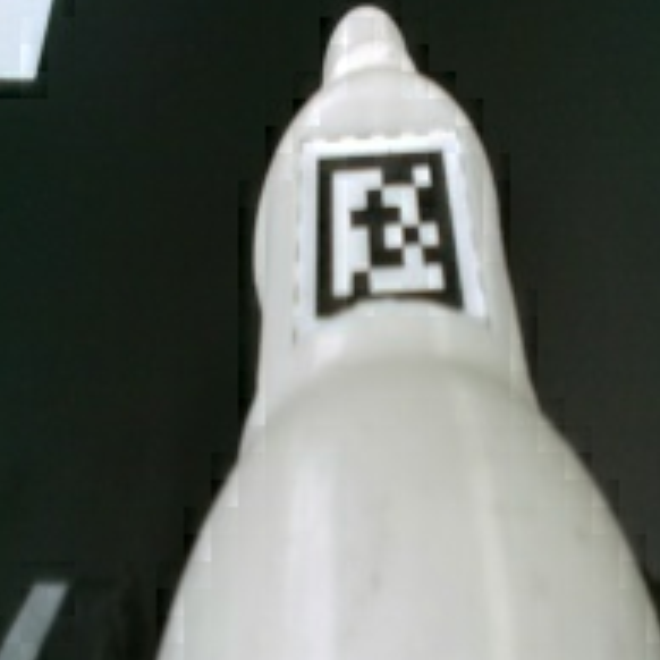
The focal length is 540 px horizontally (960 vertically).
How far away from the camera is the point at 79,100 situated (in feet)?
0.463

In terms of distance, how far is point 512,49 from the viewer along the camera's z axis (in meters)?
0.157

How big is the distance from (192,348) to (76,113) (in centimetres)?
5.2

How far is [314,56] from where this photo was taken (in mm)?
151

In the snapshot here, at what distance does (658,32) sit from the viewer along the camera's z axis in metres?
0.163

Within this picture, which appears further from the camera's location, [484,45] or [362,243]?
[484,45]

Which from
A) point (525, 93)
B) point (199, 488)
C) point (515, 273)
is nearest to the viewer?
point (199, 488)

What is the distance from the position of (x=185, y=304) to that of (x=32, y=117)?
0.053 m

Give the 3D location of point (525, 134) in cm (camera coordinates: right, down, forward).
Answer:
(5.3, -3.0, 14.5)

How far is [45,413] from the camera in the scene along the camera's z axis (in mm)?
111

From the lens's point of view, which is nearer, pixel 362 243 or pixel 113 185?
pixel 362 243

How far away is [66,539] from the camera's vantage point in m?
0.102

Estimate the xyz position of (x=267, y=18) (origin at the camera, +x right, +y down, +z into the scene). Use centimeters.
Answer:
(-1.8, -5.0, 15.6)

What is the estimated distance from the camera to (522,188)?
0.138 meters

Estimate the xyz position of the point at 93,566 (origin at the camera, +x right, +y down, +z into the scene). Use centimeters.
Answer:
(-4.3, 2.4, 10.1)

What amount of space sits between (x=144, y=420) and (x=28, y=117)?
61mm

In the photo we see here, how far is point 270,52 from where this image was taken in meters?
0.151

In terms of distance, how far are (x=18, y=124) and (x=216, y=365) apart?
66mm

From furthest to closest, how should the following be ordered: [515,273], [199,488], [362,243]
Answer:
[515,273] > [199,488] > [362,243]

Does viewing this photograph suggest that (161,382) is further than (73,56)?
No

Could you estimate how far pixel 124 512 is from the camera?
0.104 m

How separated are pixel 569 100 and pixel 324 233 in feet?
0.374

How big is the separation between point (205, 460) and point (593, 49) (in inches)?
5.15
